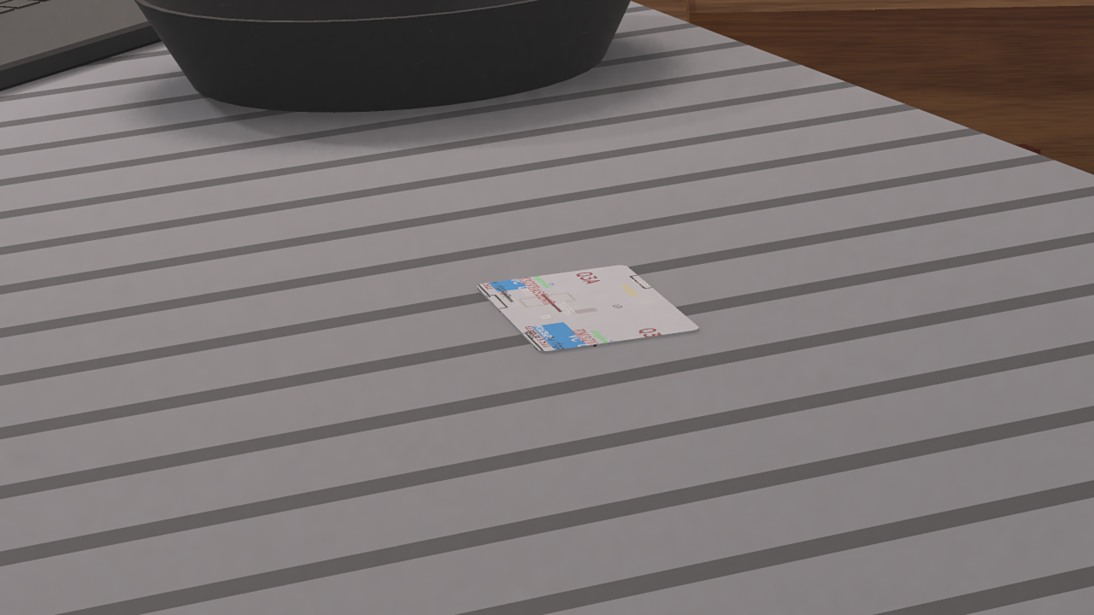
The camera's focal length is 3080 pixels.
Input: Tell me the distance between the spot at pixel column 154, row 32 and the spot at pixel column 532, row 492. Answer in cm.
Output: 70.4 centimetres
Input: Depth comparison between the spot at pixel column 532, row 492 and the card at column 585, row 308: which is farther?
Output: the card at column 585, row 308
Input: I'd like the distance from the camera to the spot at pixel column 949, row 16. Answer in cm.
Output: 275.9 centimetres
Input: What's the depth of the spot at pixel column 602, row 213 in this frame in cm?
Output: 114.8 centimetres
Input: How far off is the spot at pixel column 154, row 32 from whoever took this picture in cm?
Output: 151.2 centimetres
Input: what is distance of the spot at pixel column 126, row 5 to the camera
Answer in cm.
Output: 155.4 centimetres
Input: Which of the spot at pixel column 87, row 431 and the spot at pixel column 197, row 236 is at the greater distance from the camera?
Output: the spot at pixel column 197, row 236
